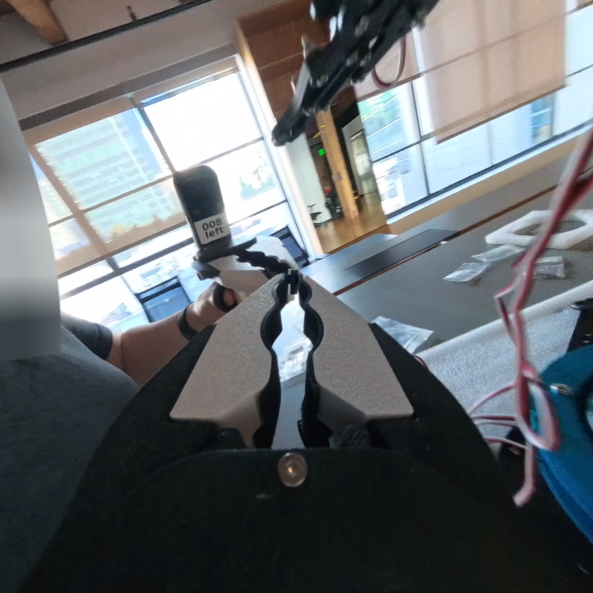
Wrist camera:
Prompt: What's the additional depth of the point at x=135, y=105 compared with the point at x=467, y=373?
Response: approx. 2.39 m

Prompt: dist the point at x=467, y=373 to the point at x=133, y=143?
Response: approx. 3.76 m

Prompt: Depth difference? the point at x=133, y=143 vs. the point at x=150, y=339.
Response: approx. 2.47 m

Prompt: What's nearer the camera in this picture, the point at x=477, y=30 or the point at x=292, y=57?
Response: the point at x=292, y=57

